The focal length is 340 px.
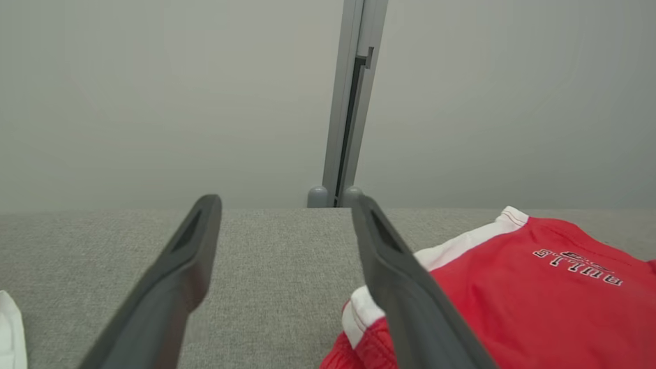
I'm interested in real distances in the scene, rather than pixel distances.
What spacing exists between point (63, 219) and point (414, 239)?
1.174 ft

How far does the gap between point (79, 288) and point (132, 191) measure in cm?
41.6

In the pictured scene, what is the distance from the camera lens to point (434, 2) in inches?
21.28

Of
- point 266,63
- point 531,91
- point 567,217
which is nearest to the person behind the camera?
point 567,217

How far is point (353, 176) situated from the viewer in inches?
26.64

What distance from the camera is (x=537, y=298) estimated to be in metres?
0.241

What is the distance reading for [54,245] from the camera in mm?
279

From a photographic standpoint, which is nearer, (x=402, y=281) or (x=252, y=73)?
(x=402, y=281)

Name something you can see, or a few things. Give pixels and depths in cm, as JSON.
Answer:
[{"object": "garment", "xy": [550, 332], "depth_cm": 21.4}]

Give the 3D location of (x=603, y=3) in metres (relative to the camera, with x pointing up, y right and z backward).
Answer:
(0.301, 0.457, -0.583)

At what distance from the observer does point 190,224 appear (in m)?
0.083

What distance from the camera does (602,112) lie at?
0.688 meters

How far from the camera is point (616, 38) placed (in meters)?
0.618

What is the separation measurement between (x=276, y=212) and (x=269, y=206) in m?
0.309

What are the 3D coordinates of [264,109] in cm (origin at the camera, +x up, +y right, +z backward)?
(12.8, -11.0, -57.6)

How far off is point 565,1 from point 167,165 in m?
0.728

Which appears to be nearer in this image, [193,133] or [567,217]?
[567,217]

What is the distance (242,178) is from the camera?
0.632m
